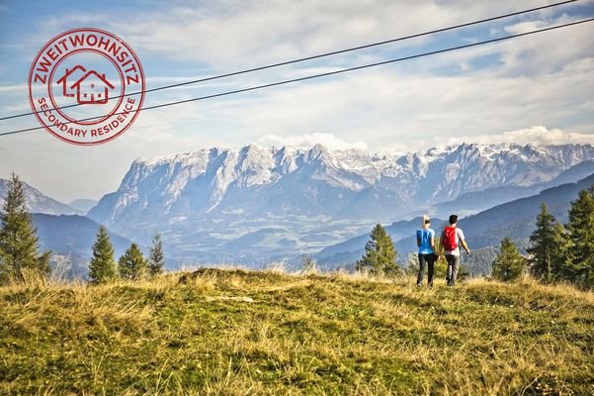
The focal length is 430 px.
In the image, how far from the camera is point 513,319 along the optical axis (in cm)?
965

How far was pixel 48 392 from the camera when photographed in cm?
434

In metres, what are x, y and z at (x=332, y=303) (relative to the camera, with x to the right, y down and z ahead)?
(0.84, 2.48, 10.14)

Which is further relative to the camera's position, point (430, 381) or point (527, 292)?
point (527, 292)

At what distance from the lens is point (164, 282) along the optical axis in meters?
10.7

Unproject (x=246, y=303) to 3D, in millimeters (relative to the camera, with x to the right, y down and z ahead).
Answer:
(-1080, 2254, 9203)

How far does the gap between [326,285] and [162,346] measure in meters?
7.17

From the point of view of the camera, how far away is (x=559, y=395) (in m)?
4.43

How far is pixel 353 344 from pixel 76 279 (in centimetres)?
677

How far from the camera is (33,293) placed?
320 inches

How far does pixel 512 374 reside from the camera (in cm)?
512

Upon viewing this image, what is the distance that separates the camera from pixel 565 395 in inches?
175

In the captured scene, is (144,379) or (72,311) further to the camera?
(72,311)

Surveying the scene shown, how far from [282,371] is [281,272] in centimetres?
979

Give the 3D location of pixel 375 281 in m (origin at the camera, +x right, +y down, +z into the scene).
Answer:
(2.65, 2.84, 14.61)

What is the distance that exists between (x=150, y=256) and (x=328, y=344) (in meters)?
65.8

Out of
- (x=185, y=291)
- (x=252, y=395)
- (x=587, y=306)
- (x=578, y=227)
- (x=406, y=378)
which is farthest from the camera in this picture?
(x=578, y=227)

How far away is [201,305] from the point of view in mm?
8562

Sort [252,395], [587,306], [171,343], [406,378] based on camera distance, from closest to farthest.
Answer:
1. [252,395]
2. [406,378]
3. [171,343]
4. [587,306]

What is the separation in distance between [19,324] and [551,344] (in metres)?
8.32

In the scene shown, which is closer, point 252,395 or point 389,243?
point 252,395

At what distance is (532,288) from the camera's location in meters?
13.6

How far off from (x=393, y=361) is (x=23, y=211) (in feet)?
177
